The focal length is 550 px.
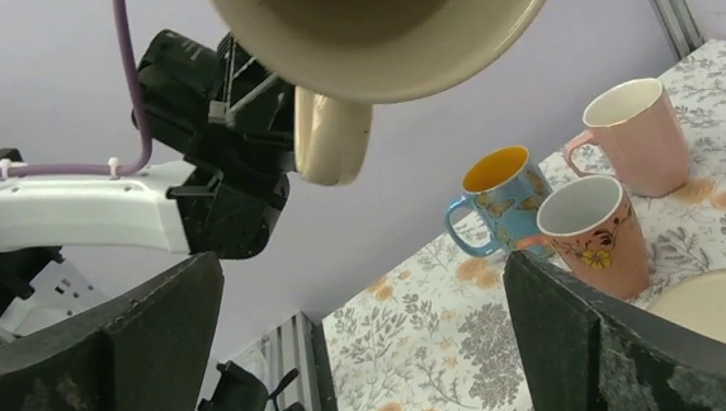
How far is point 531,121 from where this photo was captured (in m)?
0.840

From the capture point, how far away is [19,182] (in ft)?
1.399

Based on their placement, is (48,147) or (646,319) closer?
(646,319)

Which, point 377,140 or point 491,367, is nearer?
point 491,367

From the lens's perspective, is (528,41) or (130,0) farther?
(528,41)

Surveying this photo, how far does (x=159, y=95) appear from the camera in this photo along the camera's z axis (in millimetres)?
350

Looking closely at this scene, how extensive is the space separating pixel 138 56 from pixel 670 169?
0.653 meters

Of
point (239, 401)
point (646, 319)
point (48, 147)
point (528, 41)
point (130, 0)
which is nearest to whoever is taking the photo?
point (646, 319)

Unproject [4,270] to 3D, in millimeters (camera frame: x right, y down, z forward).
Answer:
(-297, 54, 454)

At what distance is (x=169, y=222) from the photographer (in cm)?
40.0

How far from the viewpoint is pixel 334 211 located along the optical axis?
2.757ft

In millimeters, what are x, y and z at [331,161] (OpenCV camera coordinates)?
(-9, -13, 167)

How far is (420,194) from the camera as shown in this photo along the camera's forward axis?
2.791ft

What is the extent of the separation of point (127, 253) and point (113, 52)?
0.277 m

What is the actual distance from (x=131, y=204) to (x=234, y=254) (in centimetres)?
8.4

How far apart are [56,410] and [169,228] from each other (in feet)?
1.136

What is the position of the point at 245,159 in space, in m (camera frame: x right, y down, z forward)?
(-0.081, -0.032, 0.380)

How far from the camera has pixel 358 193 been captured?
2.740 feet

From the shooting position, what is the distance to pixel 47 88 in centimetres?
71.0

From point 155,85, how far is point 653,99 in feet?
1.607

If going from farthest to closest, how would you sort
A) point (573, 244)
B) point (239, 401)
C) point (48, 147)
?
point (48, 147) > point (239, 401) > point (573, 244)

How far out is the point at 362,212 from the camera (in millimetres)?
846

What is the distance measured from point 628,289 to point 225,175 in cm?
37.8
